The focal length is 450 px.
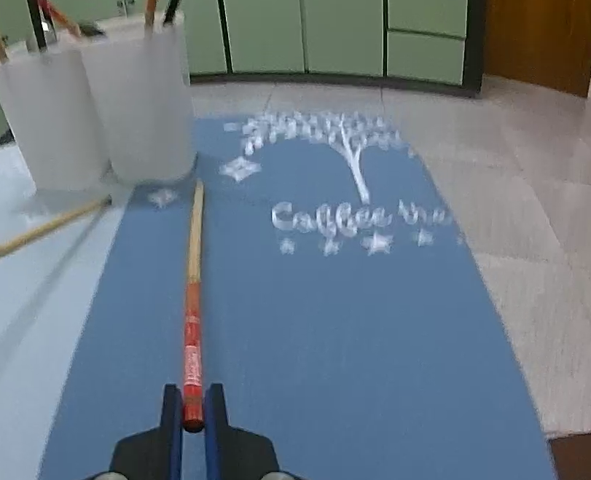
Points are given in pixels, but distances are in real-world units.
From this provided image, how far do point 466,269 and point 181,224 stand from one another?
0.609ft

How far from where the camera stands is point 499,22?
2172mm

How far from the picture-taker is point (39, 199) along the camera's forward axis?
0.325 m

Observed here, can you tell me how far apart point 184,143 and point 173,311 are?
15.1 cm

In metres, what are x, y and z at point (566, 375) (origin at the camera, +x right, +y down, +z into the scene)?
(0.600, 0.258, 0.800)

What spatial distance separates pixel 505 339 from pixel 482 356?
0.066 feet

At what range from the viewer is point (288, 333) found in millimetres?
220

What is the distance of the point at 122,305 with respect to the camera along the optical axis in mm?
232

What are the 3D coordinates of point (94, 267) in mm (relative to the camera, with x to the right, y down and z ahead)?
(-124, 16, 258)

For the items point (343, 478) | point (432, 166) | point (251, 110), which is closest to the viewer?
point (343, 478)

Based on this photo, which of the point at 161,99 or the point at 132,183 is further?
the point at 132,183

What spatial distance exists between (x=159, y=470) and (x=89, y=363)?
0.475ft

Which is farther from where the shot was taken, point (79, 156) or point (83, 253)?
point (79, 156)

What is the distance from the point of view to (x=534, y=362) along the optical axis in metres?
0.829

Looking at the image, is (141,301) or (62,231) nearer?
(141,301)

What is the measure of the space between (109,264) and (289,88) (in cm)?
189.2

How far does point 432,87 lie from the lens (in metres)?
1.975

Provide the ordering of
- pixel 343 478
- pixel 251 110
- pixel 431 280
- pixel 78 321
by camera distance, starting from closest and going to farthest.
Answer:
pixel 343 478 < pixel 78 321 < pixel 431 280 < pixel 251 110

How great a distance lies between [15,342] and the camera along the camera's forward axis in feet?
0.678

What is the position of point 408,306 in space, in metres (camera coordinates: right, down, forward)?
(0.062, 0.034, 0.235)

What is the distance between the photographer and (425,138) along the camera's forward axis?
1.593m

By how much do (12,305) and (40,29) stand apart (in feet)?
0.615

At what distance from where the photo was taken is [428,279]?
252 mm
